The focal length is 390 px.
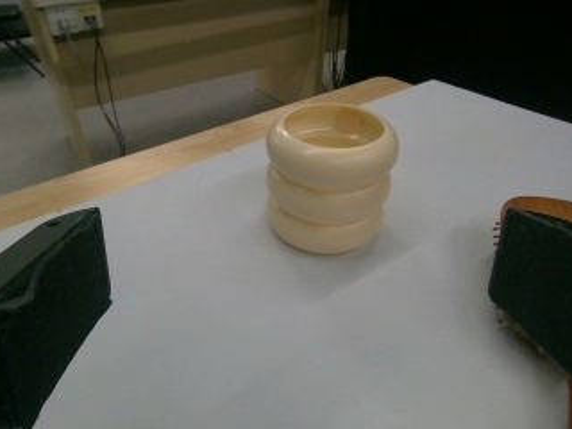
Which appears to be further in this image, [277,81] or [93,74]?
[277,81]

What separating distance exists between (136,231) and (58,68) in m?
1.28

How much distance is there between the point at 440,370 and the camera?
0.845 ft

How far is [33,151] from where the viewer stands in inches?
73.38

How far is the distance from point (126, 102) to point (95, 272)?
235.4 cm

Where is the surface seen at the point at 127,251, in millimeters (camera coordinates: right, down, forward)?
(-140, 32, 334)

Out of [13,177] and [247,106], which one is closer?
[13,177]

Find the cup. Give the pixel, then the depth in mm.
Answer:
(331, 177), 283 mm

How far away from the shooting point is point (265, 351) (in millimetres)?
264

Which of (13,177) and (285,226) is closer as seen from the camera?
(285,226)

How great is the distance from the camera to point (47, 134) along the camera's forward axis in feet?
6.54

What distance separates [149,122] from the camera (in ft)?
6.54

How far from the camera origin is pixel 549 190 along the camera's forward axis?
42.1 cm

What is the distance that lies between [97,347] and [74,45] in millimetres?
1368

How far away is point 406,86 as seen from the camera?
0.68 m

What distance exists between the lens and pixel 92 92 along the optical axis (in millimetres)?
1396

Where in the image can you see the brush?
(558,218)

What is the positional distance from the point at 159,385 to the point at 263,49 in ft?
5.37

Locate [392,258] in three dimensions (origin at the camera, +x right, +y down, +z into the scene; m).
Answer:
(0.089, 0.037, 0.337)
